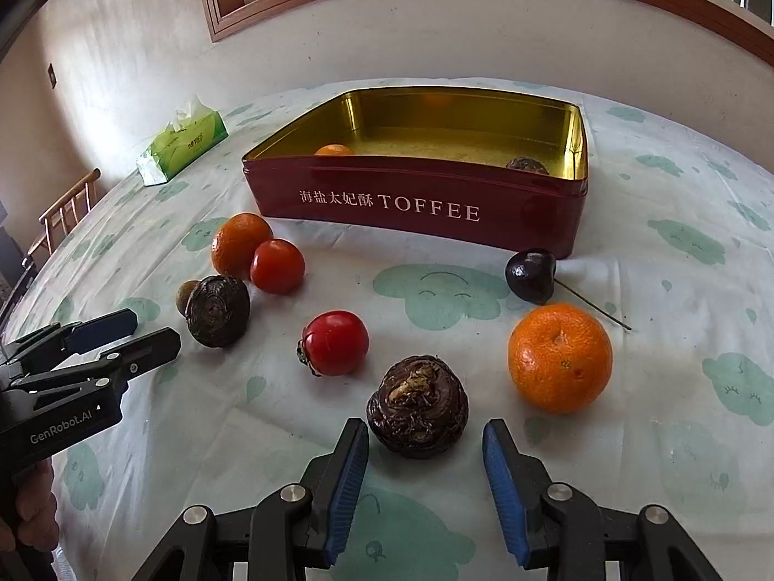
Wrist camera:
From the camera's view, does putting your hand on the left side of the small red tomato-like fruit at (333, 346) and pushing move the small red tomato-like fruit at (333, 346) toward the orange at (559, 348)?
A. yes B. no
A. yes
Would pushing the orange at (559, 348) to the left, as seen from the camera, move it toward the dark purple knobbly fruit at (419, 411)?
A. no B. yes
B. yes
